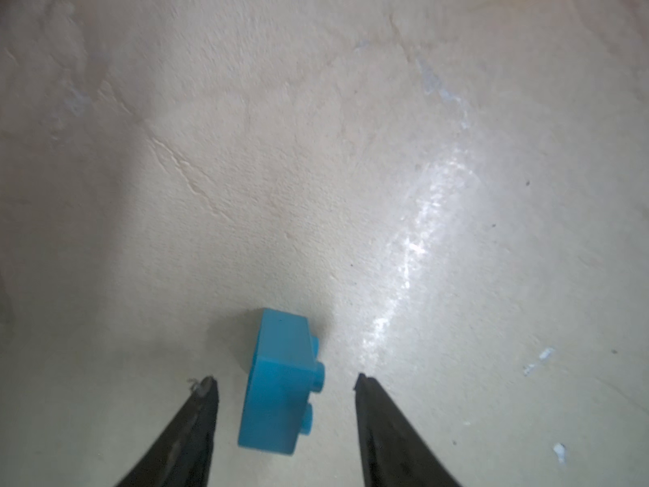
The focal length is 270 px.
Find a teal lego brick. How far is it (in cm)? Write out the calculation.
Pixel: (277, 389)
Endpoints: (249, 376), (321, 390)
Apparent size = √((321 − 249)² + (390 − 376)²) = 73 px
True size ≈ 2.3 cm
Depth = focal length × true size ÷ apparent size = 270 × 2.3 ÷ 73 = 8.5 cm
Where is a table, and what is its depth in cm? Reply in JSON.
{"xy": [295, 169], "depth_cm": 9.8}
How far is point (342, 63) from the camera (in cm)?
9.2
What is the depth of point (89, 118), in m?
0.093
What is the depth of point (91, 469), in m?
0.117
